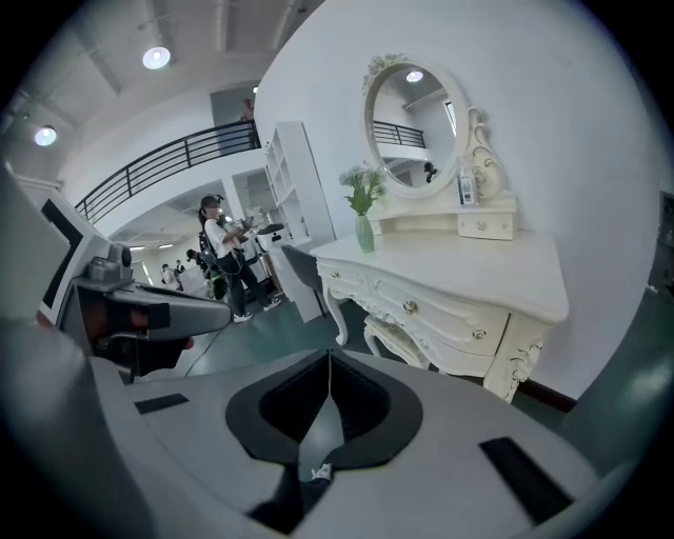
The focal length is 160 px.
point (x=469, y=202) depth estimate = 39.5 cm
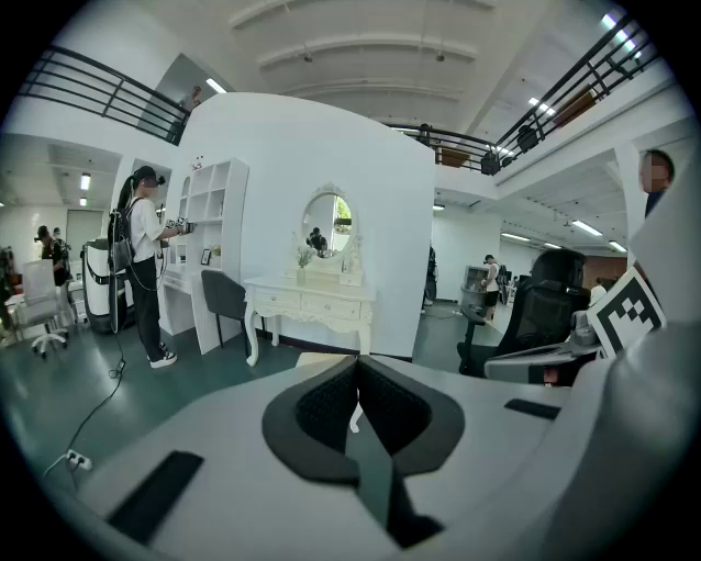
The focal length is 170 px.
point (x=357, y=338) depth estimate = 156.4 cm
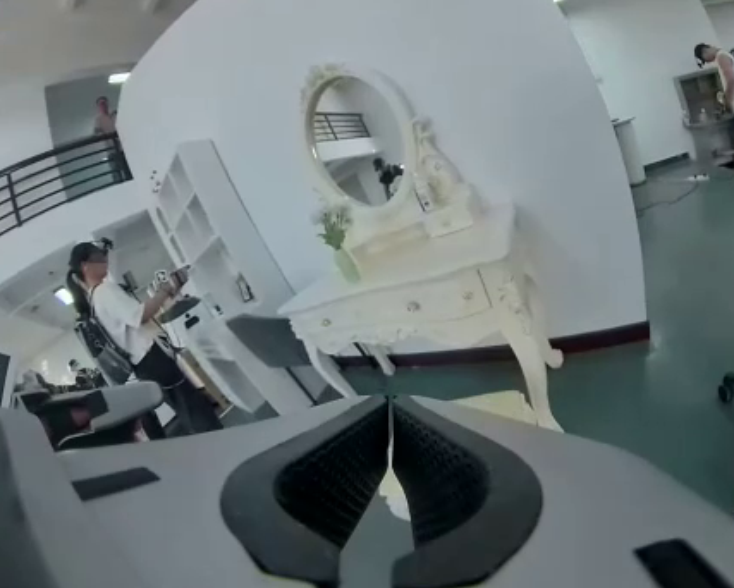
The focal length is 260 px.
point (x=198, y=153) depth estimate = 141.3 cm
